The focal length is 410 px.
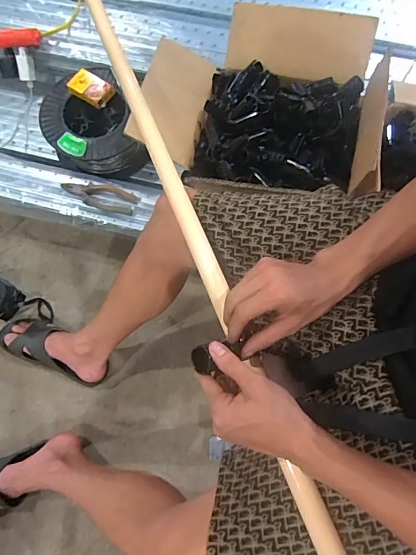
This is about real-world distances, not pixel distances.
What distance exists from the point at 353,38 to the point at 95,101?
1.796ft

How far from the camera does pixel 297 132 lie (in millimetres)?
786

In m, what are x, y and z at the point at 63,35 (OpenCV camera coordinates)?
(-0.347, -0.582, 0.972)

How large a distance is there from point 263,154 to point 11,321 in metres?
0.65

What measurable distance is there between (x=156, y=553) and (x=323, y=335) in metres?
0.33

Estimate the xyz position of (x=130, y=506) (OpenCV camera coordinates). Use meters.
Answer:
(-0.108, 0.322, 0.575)

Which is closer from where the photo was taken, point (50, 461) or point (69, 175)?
point (50, 461)

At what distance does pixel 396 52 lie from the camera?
104.1cm

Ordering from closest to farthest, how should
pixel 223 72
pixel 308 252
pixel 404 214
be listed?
pixel 404 214
pixel 308 252
pixel 223 72

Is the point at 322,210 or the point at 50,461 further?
the point at 50,461

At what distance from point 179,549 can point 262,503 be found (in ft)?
0.38

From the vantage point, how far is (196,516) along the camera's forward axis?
1.640ft

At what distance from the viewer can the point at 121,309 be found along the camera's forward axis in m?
0.72

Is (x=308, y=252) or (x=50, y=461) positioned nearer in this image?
(x=308, y=252)

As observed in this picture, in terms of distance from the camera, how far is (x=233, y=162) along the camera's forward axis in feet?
2.59

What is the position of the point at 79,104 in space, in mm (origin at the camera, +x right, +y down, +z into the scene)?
(-287, -389, 908)

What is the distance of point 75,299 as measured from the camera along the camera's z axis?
0.96 metres

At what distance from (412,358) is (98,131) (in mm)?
761

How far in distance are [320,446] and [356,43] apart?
777 millimetres

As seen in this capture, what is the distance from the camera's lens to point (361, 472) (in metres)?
0.36

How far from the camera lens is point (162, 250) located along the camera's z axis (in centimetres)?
61.3

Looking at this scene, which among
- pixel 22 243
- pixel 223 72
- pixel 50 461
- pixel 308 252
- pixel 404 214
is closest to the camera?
pixel 404 214

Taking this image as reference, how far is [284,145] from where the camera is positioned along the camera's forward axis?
0.79 meters
